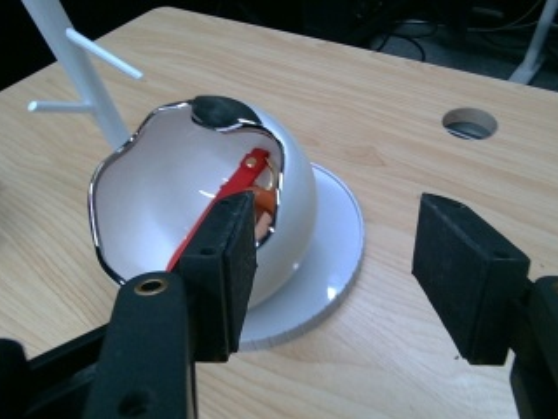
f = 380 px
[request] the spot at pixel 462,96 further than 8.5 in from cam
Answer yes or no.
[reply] Yes.
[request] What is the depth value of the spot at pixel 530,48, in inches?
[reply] 51.4 in.
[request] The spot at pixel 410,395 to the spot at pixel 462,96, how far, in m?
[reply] 0.296 m.
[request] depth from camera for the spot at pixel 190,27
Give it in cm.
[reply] 57.0 cm.
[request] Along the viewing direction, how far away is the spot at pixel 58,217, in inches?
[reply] 13.8 in.
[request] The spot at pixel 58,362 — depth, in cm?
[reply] 6.7 cm.
